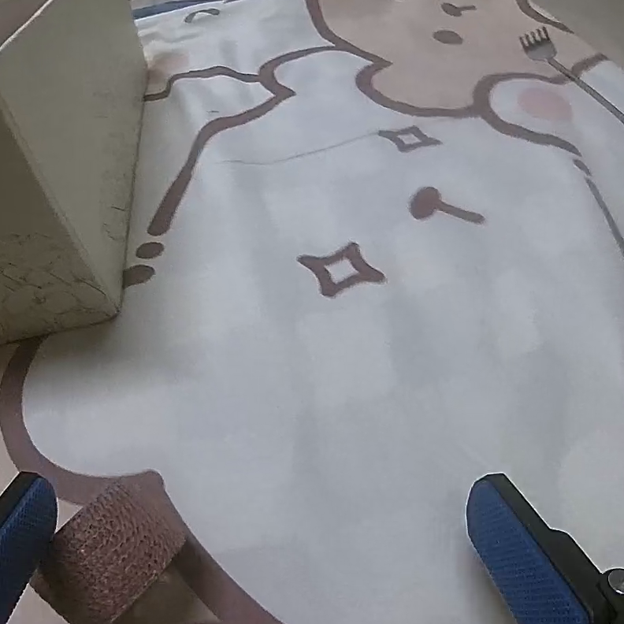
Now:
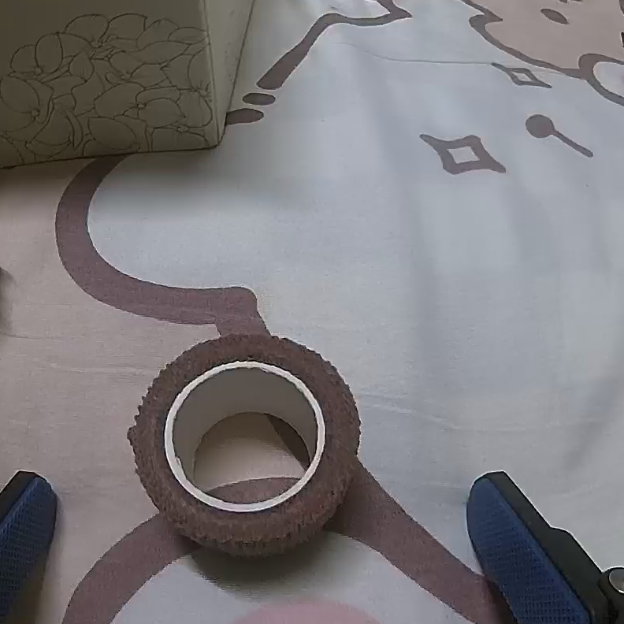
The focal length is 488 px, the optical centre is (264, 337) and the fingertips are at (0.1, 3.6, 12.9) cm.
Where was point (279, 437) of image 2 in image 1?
[194, 595]
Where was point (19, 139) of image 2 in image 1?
out of view
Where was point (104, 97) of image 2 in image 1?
[9, 299]
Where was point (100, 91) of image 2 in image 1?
[4, 295]
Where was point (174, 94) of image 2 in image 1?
[65, 287]
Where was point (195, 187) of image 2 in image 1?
[103, 368]
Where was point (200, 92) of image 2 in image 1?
[86, 281]
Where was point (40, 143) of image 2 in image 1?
out of view
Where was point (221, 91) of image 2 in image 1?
[106, 267]
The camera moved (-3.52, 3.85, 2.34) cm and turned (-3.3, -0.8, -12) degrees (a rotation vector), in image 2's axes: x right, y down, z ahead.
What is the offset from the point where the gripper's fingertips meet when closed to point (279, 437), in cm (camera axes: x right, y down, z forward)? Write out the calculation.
Same point in image 1: (194, 595)
Lens distortion: too large to triangulate
Depth ≈ 10.5 cm
Right of the camera = (x − centre x) × depth ÷ focal length = (279 − 264) × 10.5 ÷ 488 = 0.3 cm
Down from the camera = (y − centre y) × depth ÷ focal length = (437 − 337) × 10.5 ÷ 488 = 2.2 cm
From the fingertips = (right, down, depth) − fingertips = (0.3, 2.2, 10.5) − (0.1, 3.6, 12.9) = (0.2, -1.4, -2.4) cm
If I closed now, would that point be between the fingertips? no
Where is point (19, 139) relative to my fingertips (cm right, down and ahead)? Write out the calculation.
Same point in image 1: out of view, so can't triangulate
Depth ≈ 16.1 cm
Right of the camera ≈ -9.5 cm
Down from the camera ≈ -7.7 cm
From the fingertips = (right, down, depth) − fingertips = (-9.5, -7.7, 16.1) − (0.1, 3.6, 12.9) = (-9.6, -11.3, 3.2) cm
If I closed now, would that point be between the fingertips? no
